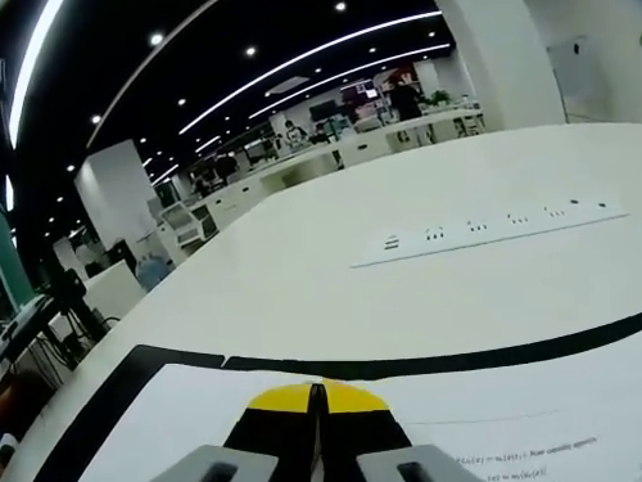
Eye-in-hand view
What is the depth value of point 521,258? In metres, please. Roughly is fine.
0.16 m
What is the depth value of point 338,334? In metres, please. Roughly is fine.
0.17 m
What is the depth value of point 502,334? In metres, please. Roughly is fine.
0.11 m
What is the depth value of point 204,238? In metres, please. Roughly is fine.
2.86 m
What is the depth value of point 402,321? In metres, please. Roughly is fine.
0.16 m
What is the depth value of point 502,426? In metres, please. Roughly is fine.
0.06 m
